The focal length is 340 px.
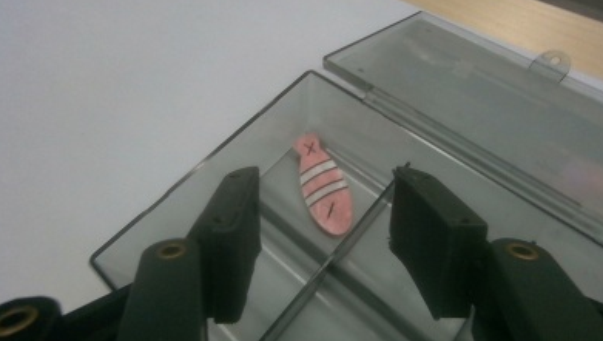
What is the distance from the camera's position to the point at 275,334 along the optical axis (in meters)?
0.143

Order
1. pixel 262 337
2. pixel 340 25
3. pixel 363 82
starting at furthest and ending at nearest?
pixel 340 25, pixel 363 82, pixel 262 337

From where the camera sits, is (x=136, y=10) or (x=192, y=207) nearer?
(x=192, y=207)

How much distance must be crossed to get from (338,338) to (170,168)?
12.6 cm

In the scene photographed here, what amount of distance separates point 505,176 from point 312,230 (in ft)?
0.284

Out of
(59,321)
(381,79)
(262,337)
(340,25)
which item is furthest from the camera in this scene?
(340,25)

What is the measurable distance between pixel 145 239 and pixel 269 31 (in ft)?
0.584

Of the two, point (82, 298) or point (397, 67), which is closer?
point (82, 298)

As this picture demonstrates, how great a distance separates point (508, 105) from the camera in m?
0.201

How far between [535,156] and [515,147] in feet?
0.036

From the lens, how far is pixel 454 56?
0.728 ft

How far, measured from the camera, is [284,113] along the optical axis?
0.533ft

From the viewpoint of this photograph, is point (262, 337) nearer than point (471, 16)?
Yes

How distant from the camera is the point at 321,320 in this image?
145 millimetres

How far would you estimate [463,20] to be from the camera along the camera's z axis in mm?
265

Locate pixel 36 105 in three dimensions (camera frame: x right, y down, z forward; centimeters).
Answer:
(-17.5, -4.3, 21.7)

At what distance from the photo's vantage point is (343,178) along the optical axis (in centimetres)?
17.4

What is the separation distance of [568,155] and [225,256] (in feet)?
0.650

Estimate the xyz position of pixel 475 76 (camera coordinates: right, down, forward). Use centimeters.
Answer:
(11.1, -6.0, 21.3)

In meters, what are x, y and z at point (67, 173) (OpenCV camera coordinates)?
(-0.136, 0.002, 0.191)

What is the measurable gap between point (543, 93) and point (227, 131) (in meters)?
0.195

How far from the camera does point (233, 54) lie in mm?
237

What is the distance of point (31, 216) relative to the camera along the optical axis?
0.584 feet
